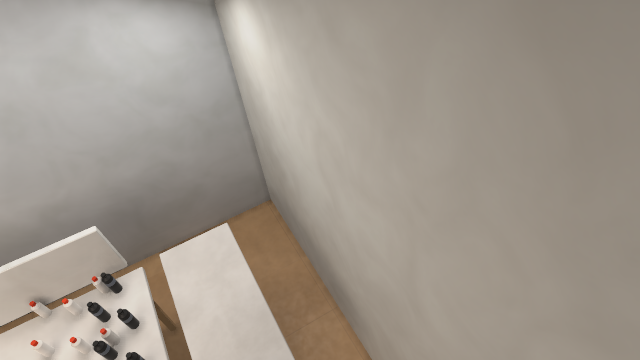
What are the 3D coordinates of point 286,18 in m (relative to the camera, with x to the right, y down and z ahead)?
(-0.129, -0.623, 1.516)

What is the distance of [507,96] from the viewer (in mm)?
717

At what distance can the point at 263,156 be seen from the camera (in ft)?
10.759

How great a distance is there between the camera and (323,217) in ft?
7.652

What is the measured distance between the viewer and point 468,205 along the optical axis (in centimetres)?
97.0

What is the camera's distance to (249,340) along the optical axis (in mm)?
2228

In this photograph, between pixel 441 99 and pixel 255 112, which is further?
pixel 255 112

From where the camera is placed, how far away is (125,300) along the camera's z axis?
2.490 m

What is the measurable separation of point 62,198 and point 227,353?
1.695 metres

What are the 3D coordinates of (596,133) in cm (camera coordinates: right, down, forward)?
(41.9, -7.0, 59.5)

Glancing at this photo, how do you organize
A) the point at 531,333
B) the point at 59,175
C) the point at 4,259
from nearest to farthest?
the point at 531,333, the point at 59,175, the point at 4,259

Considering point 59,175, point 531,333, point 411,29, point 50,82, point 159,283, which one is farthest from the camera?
point 159,283

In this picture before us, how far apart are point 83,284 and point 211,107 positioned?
4.825 ft

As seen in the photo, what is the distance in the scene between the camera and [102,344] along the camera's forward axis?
2.138m

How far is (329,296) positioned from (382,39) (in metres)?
2.556

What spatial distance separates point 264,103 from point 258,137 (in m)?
0.703

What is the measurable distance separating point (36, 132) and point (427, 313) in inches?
98.98

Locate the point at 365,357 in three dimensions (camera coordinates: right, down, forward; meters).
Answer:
(0.330, 1.289, 2.853)

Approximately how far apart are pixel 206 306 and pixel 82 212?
135.7cm

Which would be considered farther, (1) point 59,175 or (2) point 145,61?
(1) point 59,175

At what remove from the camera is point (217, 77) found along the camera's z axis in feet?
9.271

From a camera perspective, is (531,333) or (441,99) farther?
(531,333)

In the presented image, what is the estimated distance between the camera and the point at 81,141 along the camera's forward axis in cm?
263.0
